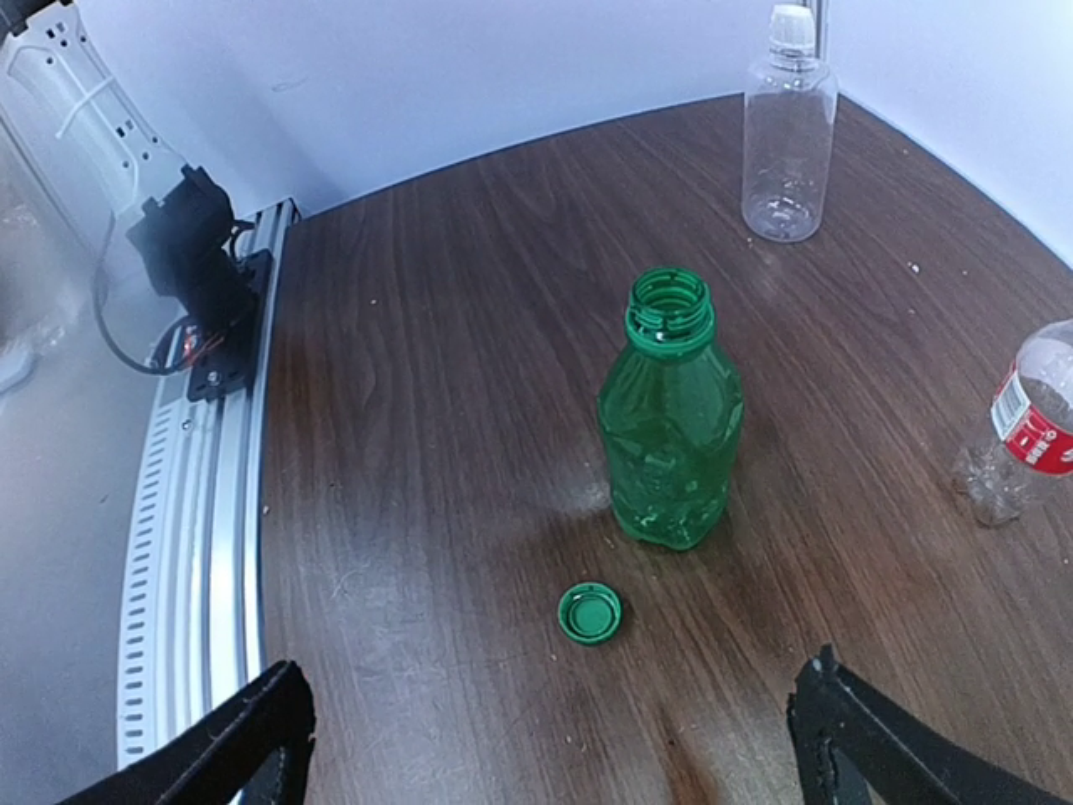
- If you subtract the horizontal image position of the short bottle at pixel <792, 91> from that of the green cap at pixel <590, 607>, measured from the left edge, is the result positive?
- no
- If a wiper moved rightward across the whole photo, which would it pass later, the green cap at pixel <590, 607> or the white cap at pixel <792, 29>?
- the white cap
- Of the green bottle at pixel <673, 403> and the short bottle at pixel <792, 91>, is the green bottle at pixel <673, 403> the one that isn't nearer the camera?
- no
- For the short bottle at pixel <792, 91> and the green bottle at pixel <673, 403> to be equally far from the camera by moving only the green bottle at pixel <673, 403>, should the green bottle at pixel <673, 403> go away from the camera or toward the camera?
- away from the camera
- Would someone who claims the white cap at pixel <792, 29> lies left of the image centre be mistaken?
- yes
